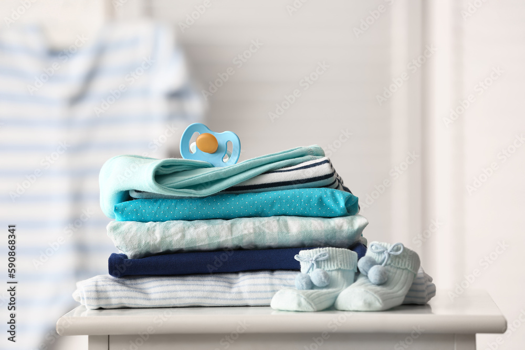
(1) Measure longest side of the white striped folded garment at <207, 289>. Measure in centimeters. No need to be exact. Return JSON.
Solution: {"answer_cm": 26}
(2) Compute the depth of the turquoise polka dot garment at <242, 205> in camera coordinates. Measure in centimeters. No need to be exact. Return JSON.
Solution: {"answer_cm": 52}
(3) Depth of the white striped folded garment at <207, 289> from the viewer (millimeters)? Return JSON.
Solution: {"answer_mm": 501}
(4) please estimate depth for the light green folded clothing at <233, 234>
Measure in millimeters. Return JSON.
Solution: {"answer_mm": 512}
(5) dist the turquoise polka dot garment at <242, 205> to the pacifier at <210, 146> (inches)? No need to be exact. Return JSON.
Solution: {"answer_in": 3}
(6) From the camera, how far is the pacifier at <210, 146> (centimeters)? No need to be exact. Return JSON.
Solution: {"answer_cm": 58}
